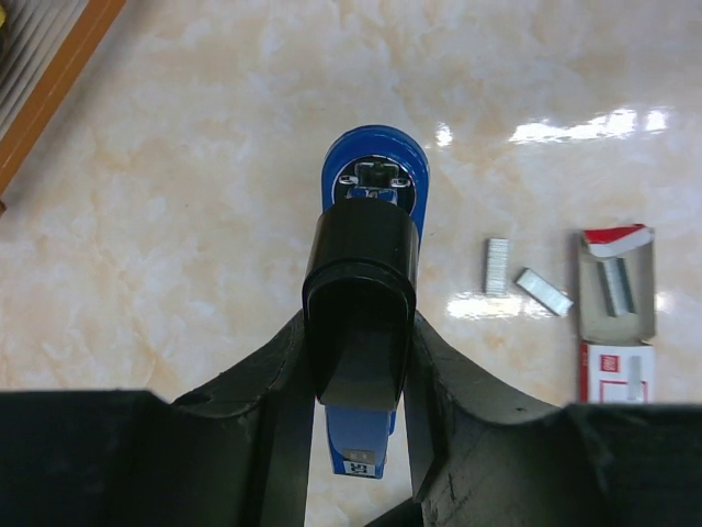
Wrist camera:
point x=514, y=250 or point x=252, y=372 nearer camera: Point x=252, y=372
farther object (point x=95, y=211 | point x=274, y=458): Point x=95, y=211
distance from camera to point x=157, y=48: 12.2 inches
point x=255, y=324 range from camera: 11.9 inches
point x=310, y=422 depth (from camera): 5.1 inches
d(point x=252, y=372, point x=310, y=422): 1.9 inches
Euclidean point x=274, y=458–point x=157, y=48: 12.9 inches
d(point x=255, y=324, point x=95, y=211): 5.9 inches
